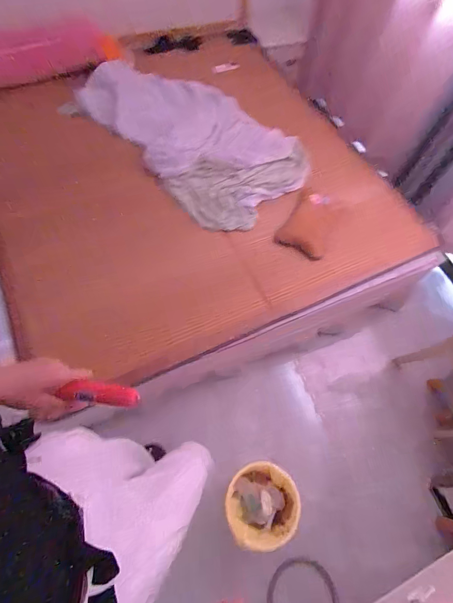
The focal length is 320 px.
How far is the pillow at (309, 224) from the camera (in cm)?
137.4
